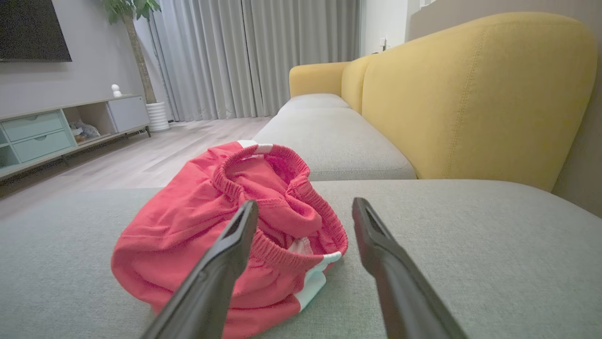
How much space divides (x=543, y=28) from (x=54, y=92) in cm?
324.0

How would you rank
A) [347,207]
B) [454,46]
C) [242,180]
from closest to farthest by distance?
[242,180]
[347,207]
[454,46]

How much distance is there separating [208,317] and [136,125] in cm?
319.2

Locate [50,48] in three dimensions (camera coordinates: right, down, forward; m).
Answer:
(-2.193, -1.223, 1.885)

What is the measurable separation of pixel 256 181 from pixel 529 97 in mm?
594

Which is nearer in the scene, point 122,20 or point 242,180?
point 242,180

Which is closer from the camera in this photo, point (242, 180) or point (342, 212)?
point (242, 180)

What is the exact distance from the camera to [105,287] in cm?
23.9

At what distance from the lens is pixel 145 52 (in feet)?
10.307

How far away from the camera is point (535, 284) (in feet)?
0.699

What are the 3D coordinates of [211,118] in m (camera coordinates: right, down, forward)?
(-1.455, -1.139, 3.764)

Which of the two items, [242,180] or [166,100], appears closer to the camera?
[242,180]

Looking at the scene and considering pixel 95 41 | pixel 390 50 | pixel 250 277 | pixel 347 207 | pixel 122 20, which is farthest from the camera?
pixel 122 20

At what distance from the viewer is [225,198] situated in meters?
0.195

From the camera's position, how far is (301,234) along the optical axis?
0.199 meters

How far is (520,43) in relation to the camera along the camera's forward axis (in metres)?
0.430

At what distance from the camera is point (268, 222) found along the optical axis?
19.1 centimetres

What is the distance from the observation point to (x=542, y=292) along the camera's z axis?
0.205 meters

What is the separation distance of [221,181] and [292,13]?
3.756 meters

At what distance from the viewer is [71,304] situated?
0.731 feet

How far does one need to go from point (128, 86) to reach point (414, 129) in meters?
3.510

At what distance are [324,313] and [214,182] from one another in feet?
0.483

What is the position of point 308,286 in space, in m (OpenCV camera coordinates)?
(0.007, 0.091, 0.215)
